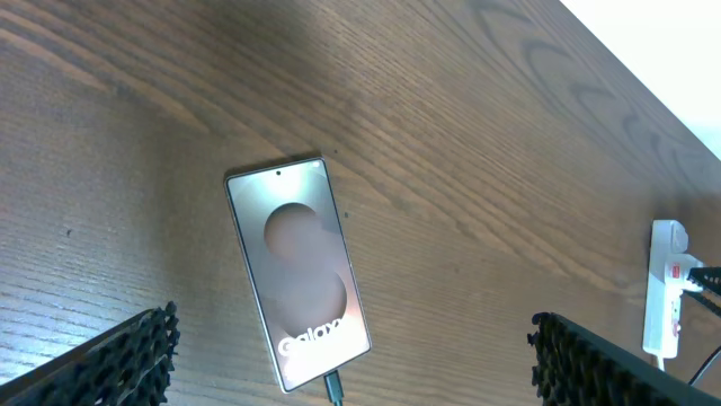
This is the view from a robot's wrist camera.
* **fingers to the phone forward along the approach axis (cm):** 15.3
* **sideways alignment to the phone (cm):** 4.7 to the left
